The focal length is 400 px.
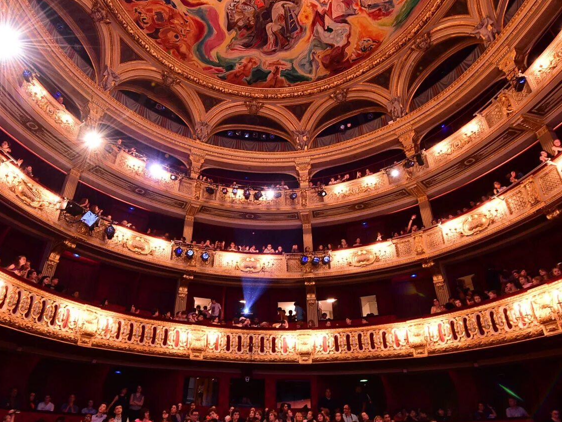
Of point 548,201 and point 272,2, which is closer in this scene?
point 548,201

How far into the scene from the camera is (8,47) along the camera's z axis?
1205 cm

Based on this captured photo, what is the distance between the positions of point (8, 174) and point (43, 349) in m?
5.62

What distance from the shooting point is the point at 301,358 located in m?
15.2

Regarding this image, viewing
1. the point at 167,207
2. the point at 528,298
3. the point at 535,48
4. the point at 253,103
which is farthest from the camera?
the point at 253,103

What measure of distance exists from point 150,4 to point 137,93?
13.9ft

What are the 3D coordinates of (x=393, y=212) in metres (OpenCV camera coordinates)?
(5.29, 0.13, 19.15)

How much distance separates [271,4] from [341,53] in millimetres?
4302

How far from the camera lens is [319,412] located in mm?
12306

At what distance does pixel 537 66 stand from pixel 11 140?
18442 millimetres

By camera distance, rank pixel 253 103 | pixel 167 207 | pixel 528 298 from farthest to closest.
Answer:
pixel 253 103 → pixel 167 207 → pixel 528 298

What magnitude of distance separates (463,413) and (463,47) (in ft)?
51.7

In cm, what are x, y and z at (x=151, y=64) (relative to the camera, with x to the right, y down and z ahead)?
(-646, -718, 1963)

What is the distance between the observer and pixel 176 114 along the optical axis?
21409mm

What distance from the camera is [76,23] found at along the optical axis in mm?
17463

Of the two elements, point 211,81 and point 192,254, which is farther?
point 211,81

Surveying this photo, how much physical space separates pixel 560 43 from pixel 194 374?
55.3 ft

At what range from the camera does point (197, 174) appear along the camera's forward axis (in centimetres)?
1958

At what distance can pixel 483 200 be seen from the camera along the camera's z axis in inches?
581

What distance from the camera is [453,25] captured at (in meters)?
18.4

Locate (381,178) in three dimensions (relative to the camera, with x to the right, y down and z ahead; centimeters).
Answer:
(467, -147, 1902)

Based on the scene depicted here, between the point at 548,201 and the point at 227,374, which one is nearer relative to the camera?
the point at 548,201

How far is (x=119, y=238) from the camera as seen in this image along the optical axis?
50.9 feet
